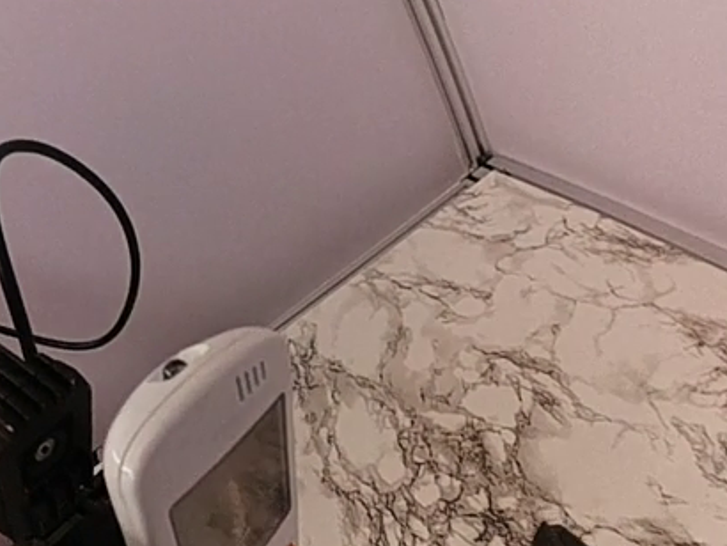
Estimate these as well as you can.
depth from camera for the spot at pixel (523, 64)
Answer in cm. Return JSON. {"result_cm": 65.9}
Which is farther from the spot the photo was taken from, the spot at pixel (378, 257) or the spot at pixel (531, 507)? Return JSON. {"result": "spot at pixel (378, 257)"}
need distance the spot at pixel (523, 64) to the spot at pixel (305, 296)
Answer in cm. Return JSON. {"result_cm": 39.9}
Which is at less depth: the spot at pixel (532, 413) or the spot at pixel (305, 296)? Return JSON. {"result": "spot at pixel (532, 413)"}
